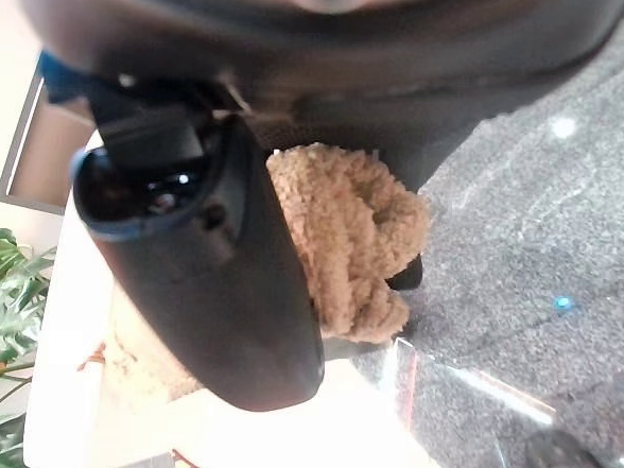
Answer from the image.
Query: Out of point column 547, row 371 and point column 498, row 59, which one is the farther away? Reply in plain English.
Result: Ranking point column 547, row 371 and point column 498, row 59 by depth, the farther comes out as point column 547, row 371.
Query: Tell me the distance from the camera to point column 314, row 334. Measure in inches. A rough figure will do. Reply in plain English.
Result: The range from the camera to point column 314, row 334 is 3 inches.
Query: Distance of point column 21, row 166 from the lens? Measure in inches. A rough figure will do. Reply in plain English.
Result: The scene depth at point column 21, row 166 is 45 inches.
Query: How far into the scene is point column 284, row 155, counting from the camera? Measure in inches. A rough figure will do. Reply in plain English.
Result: Along the camera's viewing axis, point column 284, row 155 is 3 inches out.
